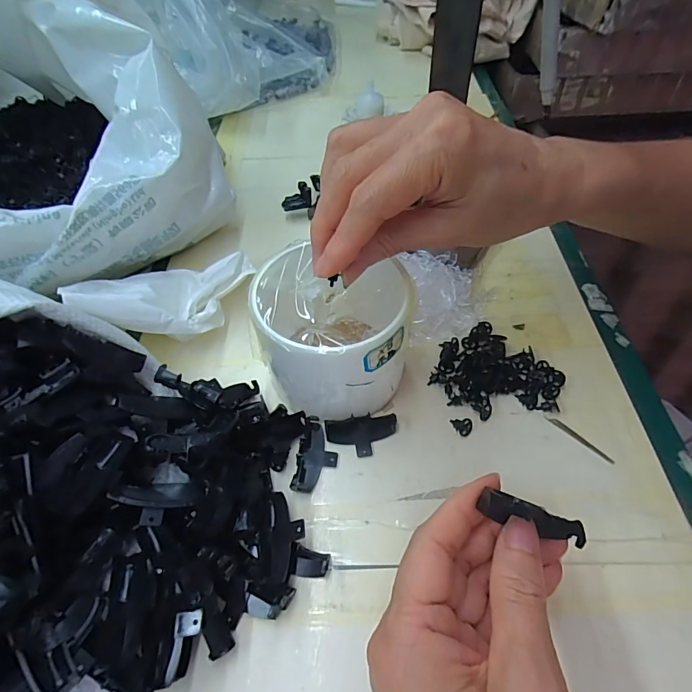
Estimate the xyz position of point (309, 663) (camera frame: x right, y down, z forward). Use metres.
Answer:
(-0.016, 0.138, 0.182)

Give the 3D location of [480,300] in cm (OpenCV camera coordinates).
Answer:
(9.9, -3.3, 30.7)

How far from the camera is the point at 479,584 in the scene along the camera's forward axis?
17.7 cm

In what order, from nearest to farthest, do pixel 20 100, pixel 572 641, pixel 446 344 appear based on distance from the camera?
pixel 572 641
pixel 446 344
pixel 20 100

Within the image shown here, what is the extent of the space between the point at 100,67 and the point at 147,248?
12.9 cm

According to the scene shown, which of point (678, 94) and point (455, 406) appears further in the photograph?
point (678, 94)

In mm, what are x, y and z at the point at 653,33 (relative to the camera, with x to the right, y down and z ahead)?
(344, -349, 466)

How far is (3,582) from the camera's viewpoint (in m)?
0.138

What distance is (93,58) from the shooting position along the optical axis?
0.290 meters

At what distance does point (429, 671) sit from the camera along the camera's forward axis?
5.10 inches

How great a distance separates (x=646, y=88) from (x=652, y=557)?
0.585 m

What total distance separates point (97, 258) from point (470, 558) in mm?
275

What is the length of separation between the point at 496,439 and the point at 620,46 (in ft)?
1.686

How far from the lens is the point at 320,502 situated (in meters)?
0.223

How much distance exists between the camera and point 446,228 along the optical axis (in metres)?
0.190

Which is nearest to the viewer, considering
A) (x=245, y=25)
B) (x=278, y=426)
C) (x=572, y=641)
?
(x=572, y=641)

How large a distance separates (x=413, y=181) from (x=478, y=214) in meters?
0.035

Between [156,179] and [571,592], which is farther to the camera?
[156,179]

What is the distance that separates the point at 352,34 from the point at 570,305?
0.622 meters

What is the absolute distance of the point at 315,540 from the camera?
0.212 metres

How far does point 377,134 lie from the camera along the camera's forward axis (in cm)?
18.5

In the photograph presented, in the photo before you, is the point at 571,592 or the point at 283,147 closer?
the point at 571,592

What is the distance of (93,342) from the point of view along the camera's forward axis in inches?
8.41
